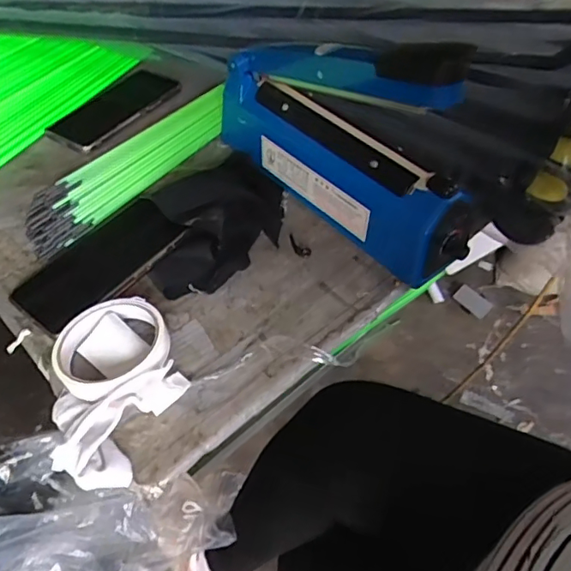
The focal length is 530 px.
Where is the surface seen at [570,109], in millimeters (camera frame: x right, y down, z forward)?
(237, -146, 439)

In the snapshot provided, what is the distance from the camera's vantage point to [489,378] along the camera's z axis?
1.187 m

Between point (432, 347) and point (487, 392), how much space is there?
0.155 metres

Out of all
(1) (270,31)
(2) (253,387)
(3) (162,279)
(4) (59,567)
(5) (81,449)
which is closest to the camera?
(5) (81,449)

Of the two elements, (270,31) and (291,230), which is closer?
(291,230)

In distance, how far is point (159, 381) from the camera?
0.397 meters

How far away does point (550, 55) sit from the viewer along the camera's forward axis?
46.7 cm

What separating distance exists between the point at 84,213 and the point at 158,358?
0.611 ft

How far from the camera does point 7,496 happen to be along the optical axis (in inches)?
22.70

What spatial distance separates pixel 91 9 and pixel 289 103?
352 millimetres

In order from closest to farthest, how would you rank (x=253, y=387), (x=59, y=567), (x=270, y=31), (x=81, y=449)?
(x=81, y=449) → (x=253, y=387) → (x=59, y=567) → (x=270, y=31)

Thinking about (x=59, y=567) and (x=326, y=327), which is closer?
(x=326, y=327)

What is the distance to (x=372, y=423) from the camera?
0.611m

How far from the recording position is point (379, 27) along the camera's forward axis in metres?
0.538

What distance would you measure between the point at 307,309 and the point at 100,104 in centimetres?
45.6

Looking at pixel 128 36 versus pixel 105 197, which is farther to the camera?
pixel 128 36

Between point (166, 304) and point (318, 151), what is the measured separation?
0.645 ft

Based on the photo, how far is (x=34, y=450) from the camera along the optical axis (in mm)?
588

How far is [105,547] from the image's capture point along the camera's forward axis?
54.6 cm

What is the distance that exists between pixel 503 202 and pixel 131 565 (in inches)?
20.30

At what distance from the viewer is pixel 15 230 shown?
525 millimetres

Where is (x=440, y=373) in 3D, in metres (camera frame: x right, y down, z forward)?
(0.356, 0.202, 1.215)

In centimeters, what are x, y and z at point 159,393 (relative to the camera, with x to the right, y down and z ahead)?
(-9.4, 8.1, 39.7)
